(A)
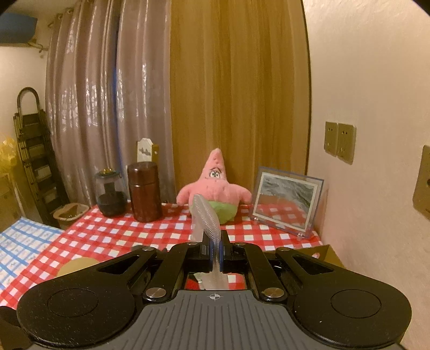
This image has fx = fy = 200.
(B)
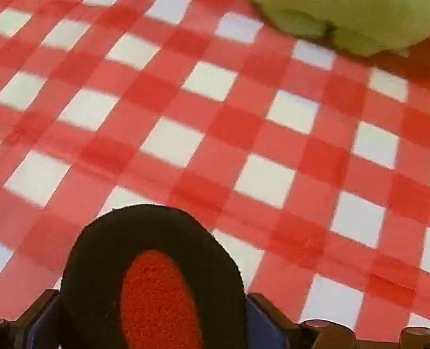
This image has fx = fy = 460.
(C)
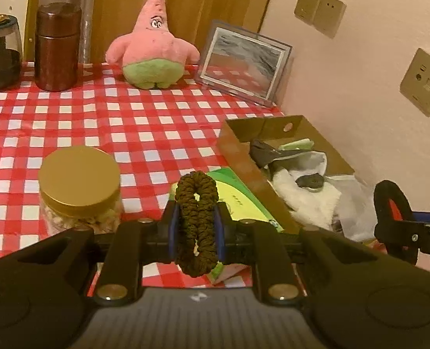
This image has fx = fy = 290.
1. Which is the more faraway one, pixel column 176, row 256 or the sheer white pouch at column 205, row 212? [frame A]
The sheer white pouch at column 205, row 212 lies farther out.
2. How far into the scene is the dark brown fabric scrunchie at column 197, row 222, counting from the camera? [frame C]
About 0.129m.
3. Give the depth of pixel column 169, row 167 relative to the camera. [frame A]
1.519m.
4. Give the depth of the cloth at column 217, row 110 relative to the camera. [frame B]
It's 0.272m away.
